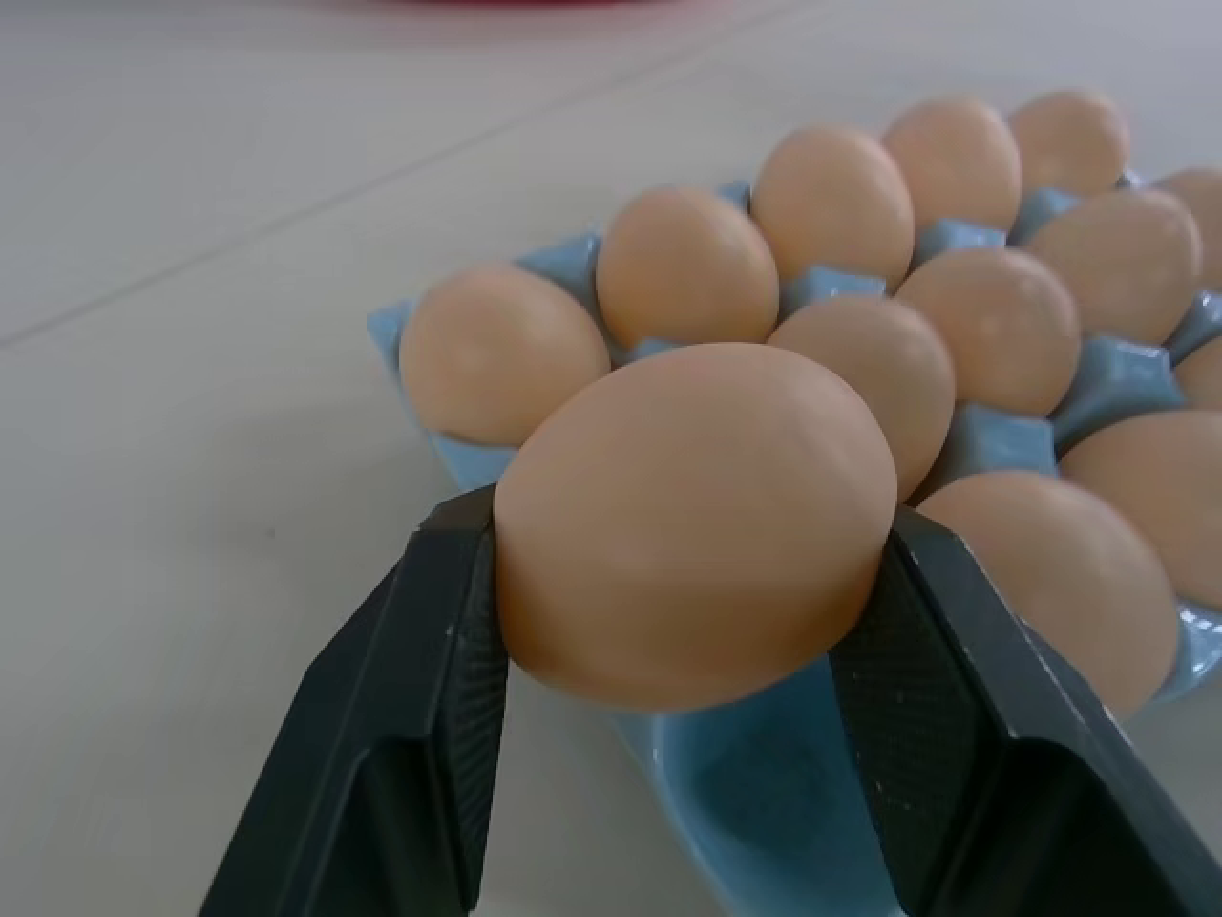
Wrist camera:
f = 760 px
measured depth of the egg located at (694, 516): 8 cm
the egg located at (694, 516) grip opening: 4 cm
